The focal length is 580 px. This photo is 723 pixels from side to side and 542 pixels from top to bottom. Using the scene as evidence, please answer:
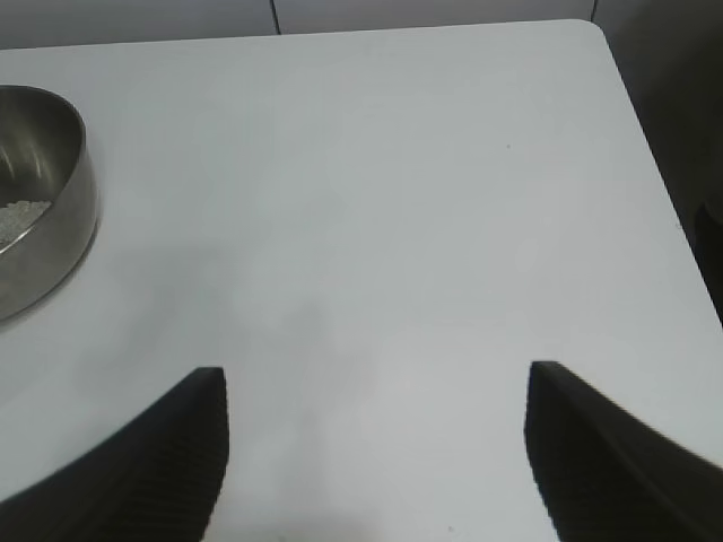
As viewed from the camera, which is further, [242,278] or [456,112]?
[456,112]

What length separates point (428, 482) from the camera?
31.7 centimetres

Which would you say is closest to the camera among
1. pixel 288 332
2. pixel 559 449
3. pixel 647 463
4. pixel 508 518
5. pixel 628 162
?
pixel 647 463

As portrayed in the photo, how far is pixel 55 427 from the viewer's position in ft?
1.11

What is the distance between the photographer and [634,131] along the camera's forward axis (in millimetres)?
513

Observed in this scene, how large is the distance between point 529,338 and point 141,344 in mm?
250

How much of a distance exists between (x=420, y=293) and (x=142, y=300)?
0.19 metres

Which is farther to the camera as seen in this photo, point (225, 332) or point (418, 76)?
point (418, 76)

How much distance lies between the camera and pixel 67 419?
0.34m

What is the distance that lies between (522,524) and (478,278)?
0.536 feet

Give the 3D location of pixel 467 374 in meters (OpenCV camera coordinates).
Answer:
(0.063, 0.072, 0.360)

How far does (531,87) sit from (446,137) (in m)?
0.11

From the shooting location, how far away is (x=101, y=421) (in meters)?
0.34

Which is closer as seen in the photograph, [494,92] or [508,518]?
[508,518]

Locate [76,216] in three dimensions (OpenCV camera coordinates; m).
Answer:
(-0.191, -0.028, 0.386)

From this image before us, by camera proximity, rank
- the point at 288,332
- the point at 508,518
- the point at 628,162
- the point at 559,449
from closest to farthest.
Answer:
the point at 559,449 → the point at 508,518 → the point at 288,332 → the point at 628,162

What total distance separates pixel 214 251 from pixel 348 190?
0.12 m

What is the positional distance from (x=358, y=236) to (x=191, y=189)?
14.5 cm

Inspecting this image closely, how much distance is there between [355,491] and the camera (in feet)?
1.03

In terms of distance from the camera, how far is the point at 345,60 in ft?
1.96

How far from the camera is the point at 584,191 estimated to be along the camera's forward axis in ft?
1.52

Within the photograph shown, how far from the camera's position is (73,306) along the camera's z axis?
1.293ft

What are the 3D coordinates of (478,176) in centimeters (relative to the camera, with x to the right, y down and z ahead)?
(9.4, -6.8, 47.9)
